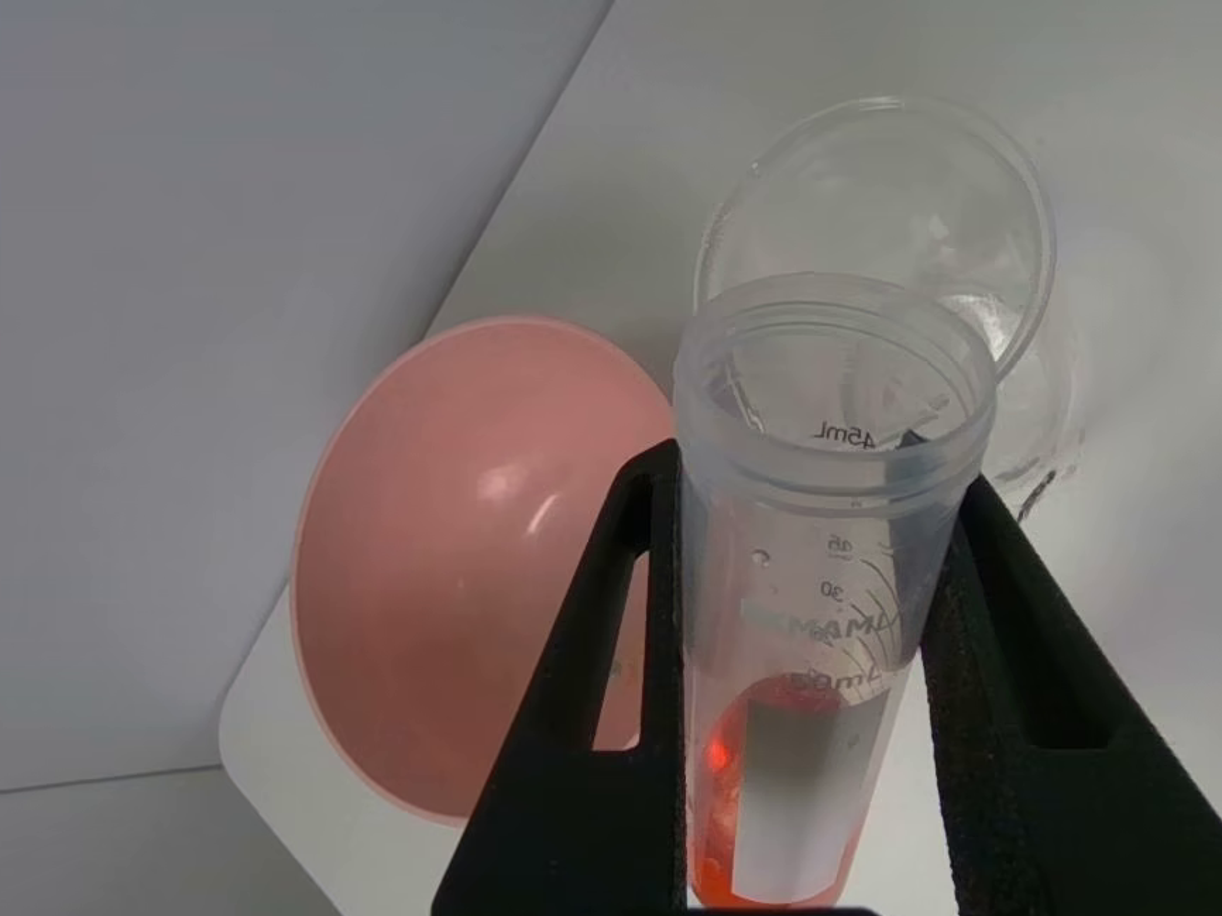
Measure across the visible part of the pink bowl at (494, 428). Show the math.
Real size ~ 14.8 cm
Edges: (336, 746), (562, 322)
Size in pixels = sqrt((562 - 336)**2 + (746 - 322)**2) = 480 px
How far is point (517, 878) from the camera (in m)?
0.07
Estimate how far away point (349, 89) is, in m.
0.31
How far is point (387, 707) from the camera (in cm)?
29.8
